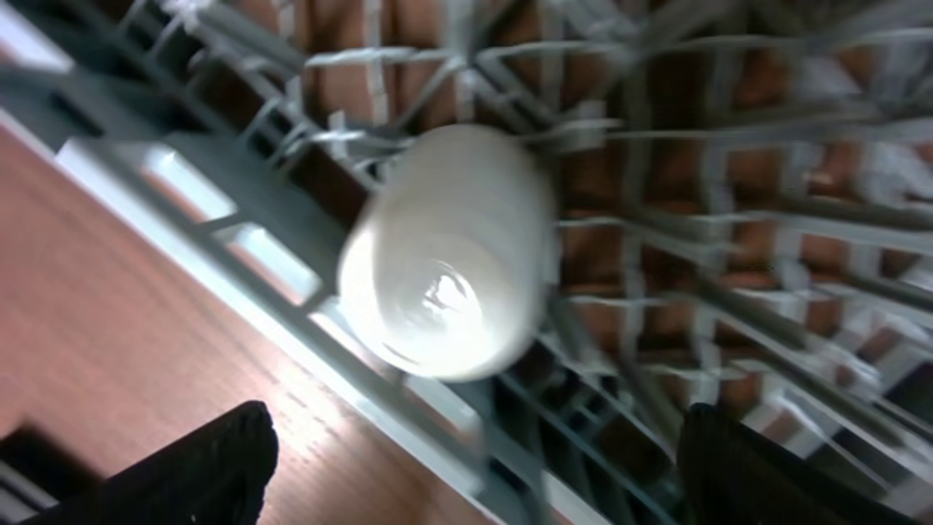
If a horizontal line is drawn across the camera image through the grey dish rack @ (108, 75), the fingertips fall below it.
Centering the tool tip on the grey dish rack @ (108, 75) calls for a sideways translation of 13.7 cm left.
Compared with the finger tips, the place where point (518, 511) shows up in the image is lower.
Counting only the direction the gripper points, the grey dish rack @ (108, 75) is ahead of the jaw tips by 12.0 cm.
